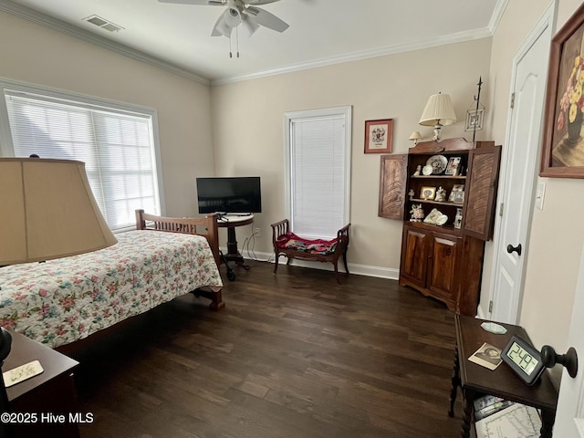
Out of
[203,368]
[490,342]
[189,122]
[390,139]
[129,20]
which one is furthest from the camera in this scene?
[189,122]

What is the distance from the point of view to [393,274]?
353 cm

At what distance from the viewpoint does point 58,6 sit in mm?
2350

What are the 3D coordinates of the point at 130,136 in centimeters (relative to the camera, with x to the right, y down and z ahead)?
(-196, -101, 334)

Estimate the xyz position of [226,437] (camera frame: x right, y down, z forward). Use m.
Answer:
(-0.35, 1.16, 1.45)

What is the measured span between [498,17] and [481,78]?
1.76 feet

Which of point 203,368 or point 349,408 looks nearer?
point 349,408

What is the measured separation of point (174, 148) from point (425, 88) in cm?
328

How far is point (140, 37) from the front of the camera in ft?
9.54

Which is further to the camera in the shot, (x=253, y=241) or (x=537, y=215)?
(x=253, y=241)

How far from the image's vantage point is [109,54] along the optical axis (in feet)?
9.76

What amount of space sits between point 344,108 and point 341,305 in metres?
2.41

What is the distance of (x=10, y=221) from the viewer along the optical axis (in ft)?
2.06

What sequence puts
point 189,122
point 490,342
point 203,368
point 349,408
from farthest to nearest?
point 189,122
point 203,368
point 349,408
point 490,342

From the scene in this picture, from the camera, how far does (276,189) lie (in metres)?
4.10

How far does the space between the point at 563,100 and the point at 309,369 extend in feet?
6.62

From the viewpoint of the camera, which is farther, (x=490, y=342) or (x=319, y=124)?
(x=319, y=124)

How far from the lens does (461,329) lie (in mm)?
1362

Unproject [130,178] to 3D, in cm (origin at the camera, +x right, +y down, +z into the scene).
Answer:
(-198, -50, 336)

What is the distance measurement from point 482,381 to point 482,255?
1.77 metres

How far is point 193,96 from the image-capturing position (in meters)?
4.06

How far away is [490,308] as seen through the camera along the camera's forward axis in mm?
2201

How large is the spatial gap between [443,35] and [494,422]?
3374 millimetres
